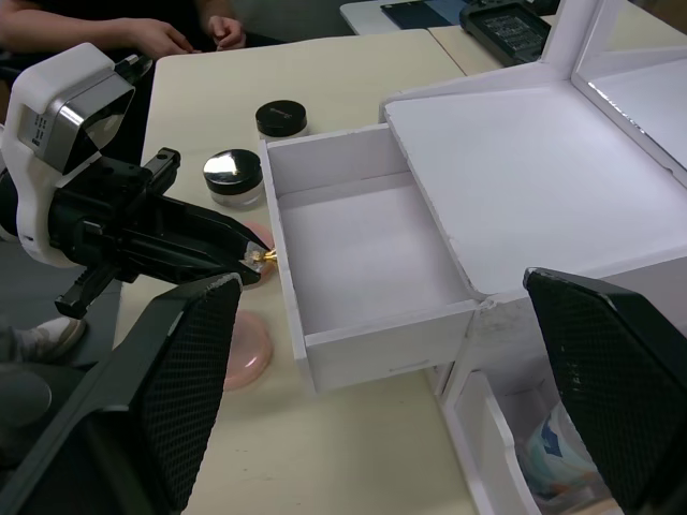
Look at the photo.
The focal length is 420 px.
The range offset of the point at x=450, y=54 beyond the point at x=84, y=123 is 40.5 centimetres.
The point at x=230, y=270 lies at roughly 21.2 centimetres from the camera.
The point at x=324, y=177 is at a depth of 26.7 centimetres.
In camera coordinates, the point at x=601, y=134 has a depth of 23.9 centimetres.
